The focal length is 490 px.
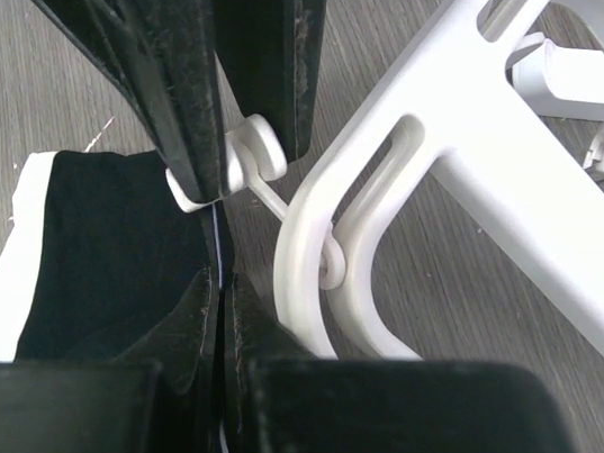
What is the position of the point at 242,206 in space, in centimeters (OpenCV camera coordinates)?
(-3.2, -1.1, 25.4)

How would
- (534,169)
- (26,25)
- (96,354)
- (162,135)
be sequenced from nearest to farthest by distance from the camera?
(162,135), (534,169), (96,354), (26,25)

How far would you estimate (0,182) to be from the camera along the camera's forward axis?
247 mm

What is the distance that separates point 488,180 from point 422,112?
0.02m

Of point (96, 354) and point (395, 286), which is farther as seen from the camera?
point (395, 286)

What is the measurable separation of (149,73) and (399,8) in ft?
0.80

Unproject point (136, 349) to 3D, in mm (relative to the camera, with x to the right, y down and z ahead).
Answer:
(-30, 22, 85)

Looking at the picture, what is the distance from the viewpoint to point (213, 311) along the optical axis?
4.18 inches

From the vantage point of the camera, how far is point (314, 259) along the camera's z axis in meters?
0.10

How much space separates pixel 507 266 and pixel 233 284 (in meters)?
0.17

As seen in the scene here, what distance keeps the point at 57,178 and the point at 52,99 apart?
5.3cm

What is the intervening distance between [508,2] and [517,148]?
0.110ft

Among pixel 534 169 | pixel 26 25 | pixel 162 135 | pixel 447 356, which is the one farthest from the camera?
pixel 26 25

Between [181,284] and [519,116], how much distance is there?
16.9 cm

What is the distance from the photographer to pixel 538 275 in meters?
0.13

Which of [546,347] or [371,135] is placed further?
[546,347]

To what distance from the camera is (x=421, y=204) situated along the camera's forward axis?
0.26 meters

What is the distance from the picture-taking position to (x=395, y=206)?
104 millimetres

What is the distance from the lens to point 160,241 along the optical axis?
0.782 feet

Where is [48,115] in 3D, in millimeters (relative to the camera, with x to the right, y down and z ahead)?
(-143, -63, 258)

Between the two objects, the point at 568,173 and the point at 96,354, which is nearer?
the point at 568,173

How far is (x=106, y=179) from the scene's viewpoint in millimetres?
244

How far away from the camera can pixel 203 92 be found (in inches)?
3.21
